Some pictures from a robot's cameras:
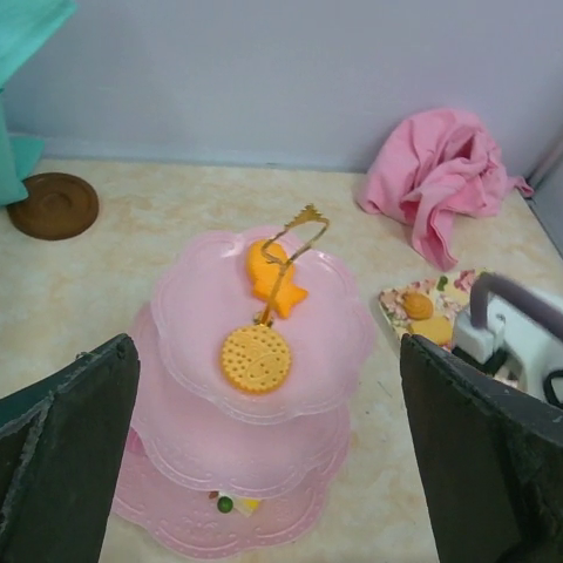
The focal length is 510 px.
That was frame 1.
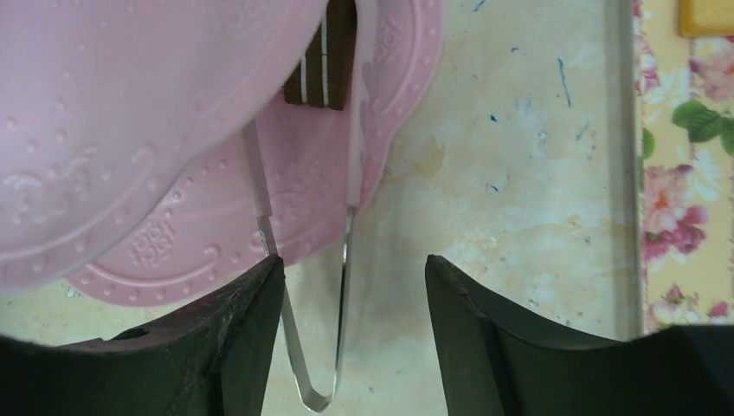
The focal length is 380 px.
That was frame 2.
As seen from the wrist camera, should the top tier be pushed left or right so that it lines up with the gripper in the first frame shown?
right

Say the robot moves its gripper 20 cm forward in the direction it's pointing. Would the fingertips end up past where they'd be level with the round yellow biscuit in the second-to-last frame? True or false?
true

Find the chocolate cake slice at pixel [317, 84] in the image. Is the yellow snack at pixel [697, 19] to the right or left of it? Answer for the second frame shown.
right

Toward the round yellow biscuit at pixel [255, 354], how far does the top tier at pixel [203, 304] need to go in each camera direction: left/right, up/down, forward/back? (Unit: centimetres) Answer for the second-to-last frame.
right: 3.6 cm / down: 3.2 cm / back: 2.3 cm

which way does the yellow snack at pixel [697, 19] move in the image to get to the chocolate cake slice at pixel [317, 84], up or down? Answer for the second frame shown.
down

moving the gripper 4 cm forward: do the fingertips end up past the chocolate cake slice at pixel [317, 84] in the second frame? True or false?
false

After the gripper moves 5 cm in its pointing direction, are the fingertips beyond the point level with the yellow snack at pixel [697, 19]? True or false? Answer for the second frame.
false

